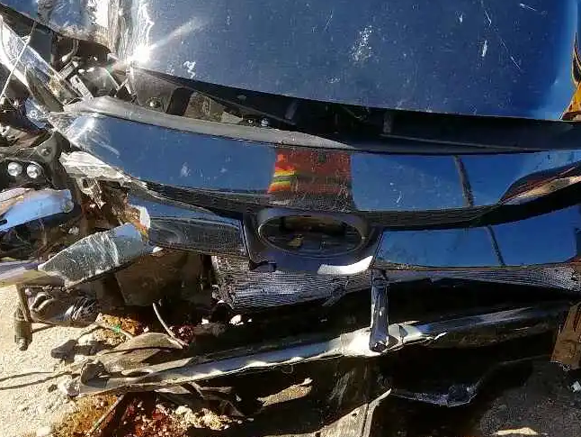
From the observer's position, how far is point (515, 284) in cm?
210

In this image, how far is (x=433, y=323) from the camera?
6.95ft

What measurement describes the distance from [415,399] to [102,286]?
790 mm

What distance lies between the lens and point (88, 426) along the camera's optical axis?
262 centimetres

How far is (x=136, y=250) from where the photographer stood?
2.06m

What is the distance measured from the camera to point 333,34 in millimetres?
1889

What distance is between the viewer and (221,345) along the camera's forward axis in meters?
2.33

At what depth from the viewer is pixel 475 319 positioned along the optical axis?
2130 mm

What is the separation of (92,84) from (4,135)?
0.34m

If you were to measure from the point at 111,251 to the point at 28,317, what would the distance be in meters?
0.39

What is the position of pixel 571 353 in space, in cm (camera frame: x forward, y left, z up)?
(232, -68, -33)

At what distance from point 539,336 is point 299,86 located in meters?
1.06

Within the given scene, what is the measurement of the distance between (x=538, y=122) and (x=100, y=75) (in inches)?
35.6

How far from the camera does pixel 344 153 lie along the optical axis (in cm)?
184

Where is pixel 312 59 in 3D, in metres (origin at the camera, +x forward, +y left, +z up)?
(1.87, -0.04, 0.30)

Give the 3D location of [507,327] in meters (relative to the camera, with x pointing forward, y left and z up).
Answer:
(2.19, -0.49, -0.25)

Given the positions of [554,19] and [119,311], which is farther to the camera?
[119,311]

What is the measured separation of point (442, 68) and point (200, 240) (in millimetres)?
586

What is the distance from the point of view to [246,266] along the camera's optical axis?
205 centimetres

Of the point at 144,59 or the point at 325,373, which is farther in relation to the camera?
the point at 325,373
